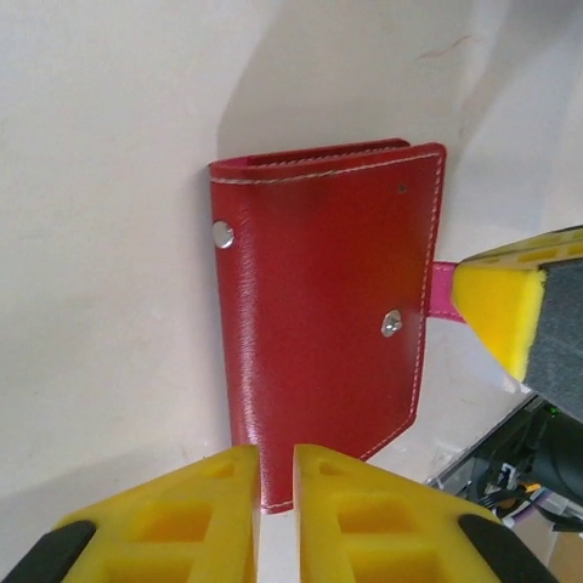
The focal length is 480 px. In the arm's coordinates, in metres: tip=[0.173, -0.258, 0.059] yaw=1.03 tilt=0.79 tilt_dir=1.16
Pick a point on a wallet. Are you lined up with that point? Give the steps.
Wallet: at (326, 230)
Going straight down, the gripper lands at: (155, 385)
Gap right in the image ≈ 0.041 m
Gap up in the image ≈ 0.037 m
Image right, in the arm's axes = (cos(yaw), sin(yaw)) = (cos(1.03), sin(1.03)) = (0.515, 0.857)
Image up, in the arm's axes = (-sin(yaw), cos(yaw)) = (-0.857, 0.515)
Move = gap right × image right + gap up × image up = 0.041 × (0.515, 0.857) + 0.037 × (-0.857, 0.515) = (-0.011, 0.054) m
New position = tip + move = (0.173, -0.258) + (-0.011, 0.054) = (0.162, -0.204) m
Distance to move = √((-0.011)² + 0.054²) = 0.055 m
Lined up (within 0.02 m)? 0.055 ≥ 0.02, so no
